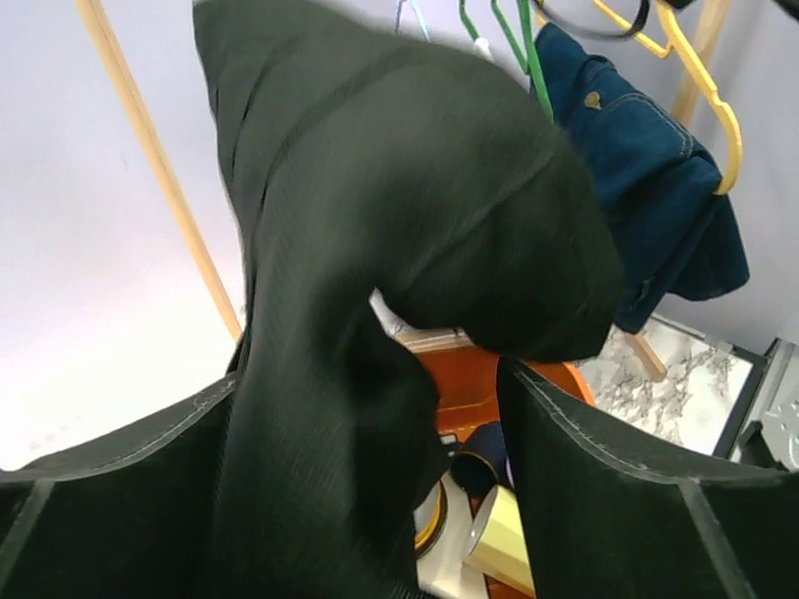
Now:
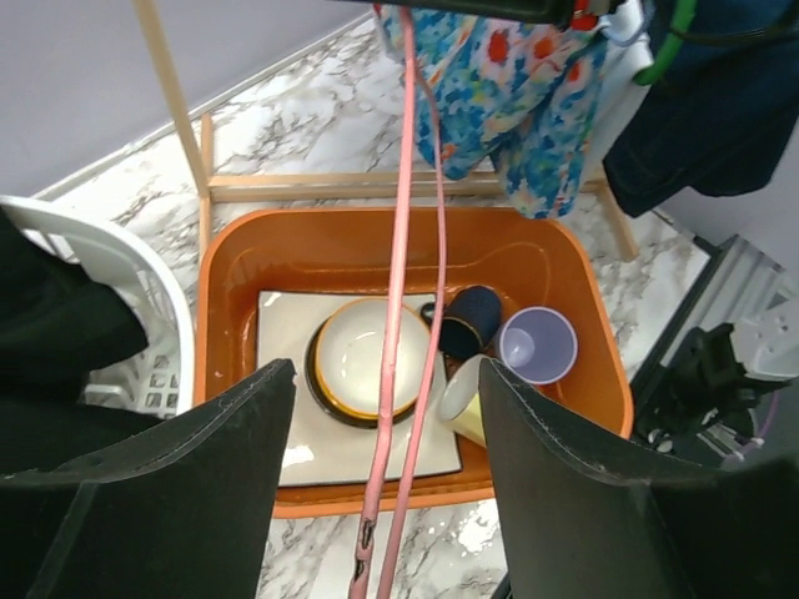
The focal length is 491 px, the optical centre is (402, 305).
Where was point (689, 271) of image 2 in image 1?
[732, 382]
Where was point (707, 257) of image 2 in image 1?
[749, 366]
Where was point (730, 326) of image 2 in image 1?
[759, 423]
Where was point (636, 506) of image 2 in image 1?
on the gripper
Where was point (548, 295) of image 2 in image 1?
hidden
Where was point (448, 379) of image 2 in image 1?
[473, 518]
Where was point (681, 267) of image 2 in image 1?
[721, 379]
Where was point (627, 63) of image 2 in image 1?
hidden
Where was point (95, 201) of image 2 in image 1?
[169, 391]
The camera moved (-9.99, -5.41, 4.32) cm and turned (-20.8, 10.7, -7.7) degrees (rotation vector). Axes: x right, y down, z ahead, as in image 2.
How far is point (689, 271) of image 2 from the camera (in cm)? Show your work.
Match in image 1: (732, 382)
Lens distortion: small
With the camera's turn undone = (732, 382) rotated by (20.8, -10.7, 7.7) degrees = (611, 237)
Shift in x = 611 − 689 = -78 px
Pixels from centre = 611 − 402 = 209 px
Depth = (focal length × move right − pixels from centre × move ahead) ÷ shift = (491 × (-9.99) − 209 × 4.32) ÷ (-78) = (-4905.09 − 902.88) ÷ (-78) = -5807.97 ÷ (-78) = 74.5 cm
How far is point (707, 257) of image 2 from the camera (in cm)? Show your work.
Match in image 1: (749, 366)
Lens distortion: small
With the camera's turn undone = (749, 366) rotated by (20.8, -10.7, 7.7) degrees = (629, 225)
Shift in x = 629 − 707 = -78 px
Pixels from centre = 629 − 402 = 227 px
Depth = (focal length × move right − pixels from centre × move ahead) ÷ shift = (491 × (-9.99) − 227 × 4.32) ÷ (-78) = (-4905.09 − 980.64) ÷ (-78) = -5885.73 ÷ (-78) = 75.5 cm
